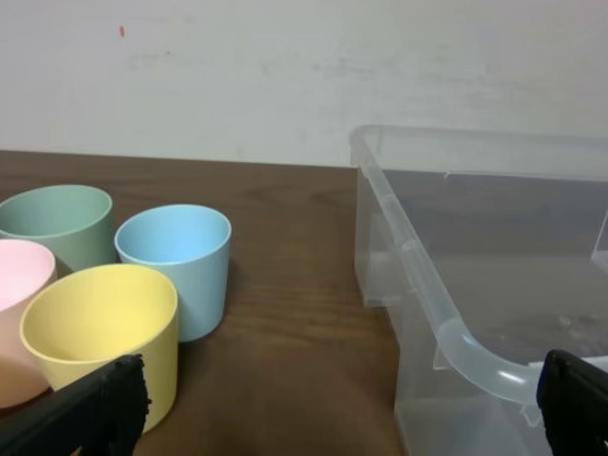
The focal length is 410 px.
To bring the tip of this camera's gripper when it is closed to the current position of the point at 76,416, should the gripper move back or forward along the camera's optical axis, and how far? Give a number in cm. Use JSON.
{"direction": "back", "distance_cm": 1.8}

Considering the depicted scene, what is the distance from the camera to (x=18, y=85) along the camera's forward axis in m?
0.554

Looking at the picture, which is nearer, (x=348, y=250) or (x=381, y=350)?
(x=381, y=350)

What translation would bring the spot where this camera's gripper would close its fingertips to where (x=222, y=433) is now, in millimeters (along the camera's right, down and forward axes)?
(-57, 94, 164)

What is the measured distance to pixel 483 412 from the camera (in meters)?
0.178

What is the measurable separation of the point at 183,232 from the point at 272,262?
10.5cm

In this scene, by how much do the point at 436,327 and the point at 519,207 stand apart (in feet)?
0.986

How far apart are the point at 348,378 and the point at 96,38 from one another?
0.502m

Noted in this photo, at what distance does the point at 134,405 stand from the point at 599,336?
15.06 inches

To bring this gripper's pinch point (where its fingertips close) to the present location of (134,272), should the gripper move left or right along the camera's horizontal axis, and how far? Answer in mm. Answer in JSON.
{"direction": "left", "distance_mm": 110}

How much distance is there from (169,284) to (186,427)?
0.093 m

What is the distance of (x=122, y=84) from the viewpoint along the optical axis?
1.813 ft

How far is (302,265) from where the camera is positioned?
0.409 metres

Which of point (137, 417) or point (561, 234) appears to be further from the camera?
point (561, 234)

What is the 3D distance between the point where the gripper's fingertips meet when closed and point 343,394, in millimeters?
209

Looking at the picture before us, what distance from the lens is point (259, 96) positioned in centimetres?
56.1

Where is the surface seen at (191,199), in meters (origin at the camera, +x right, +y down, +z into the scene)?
(-0.134, -0.034, 0.509)

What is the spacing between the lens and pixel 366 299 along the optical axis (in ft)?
1.199

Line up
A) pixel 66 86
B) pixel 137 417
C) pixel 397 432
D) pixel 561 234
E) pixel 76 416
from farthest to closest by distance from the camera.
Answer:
pixel 66 86, pixel 561 234, pixel 397 432, pixel 137 417, pixel 76 416

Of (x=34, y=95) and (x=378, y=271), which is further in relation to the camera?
(x=34, y=95)

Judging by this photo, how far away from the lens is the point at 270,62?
539 millimetres

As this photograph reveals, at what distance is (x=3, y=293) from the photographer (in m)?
0.287

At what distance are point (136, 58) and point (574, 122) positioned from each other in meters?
0.620

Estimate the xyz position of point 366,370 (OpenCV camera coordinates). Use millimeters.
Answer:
(47, 106, 304)

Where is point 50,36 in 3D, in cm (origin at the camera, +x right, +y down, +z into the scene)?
(-30.9, -23.5, 52.3)

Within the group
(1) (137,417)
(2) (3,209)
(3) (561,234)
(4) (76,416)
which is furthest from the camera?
(3) (561,234)

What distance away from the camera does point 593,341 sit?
12.97 inches
